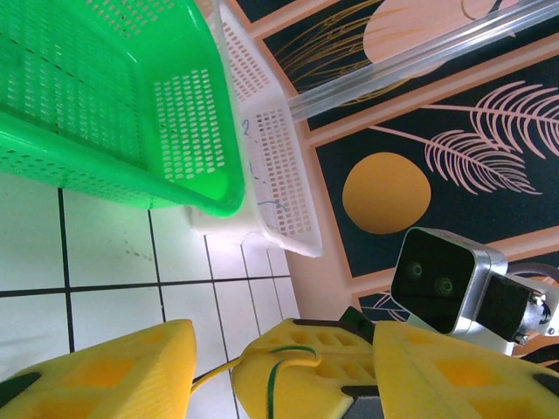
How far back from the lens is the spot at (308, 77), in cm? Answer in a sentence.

In this image, the depth of the spot at (308, 77) is roughly 74.4 cm.

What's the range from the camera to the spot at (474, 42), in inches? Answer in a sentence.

The z-distance from the camera to the spot at (474, 42) is 27.3 in.

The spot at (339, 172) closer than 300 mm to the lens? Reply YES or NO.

NO

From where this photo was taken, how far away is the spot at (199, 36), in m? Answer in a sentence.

The estimated depth of the spot at (199, 36) from the camera is 0.400 m.

